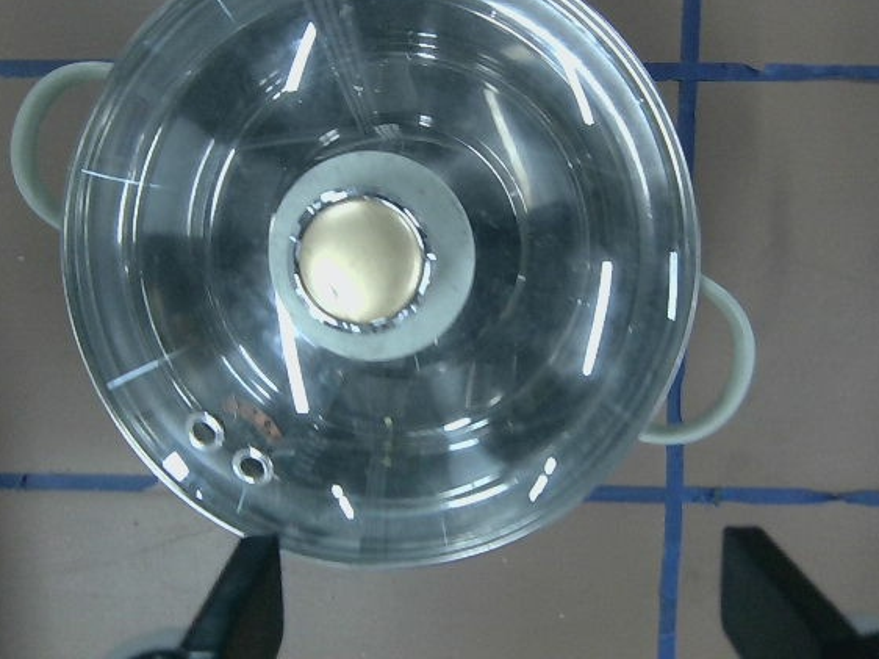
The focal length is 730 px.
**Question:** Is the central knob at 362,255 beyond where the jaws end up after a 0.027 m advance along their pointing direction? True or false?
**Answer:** True.

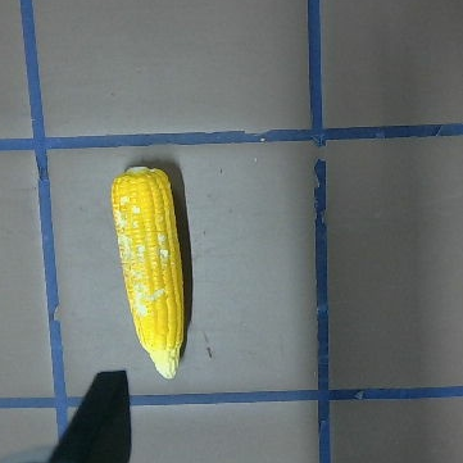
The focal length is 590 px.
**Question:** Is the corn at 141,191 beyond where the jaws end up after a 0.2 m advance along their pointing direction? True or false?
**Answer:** True.

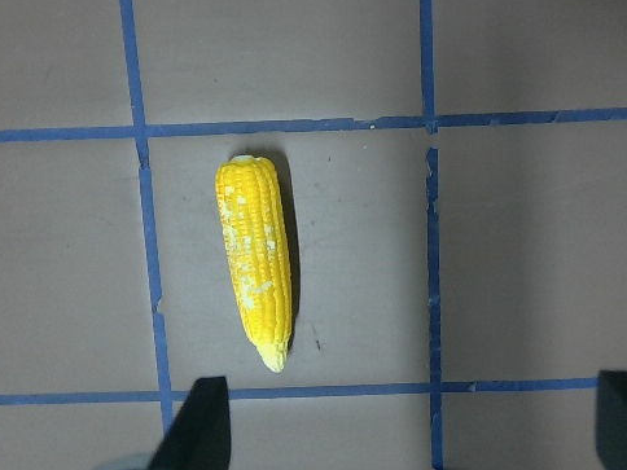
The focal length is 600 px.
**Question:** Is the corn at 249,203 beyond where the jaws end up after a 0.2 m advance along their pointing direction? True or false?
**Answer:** True.

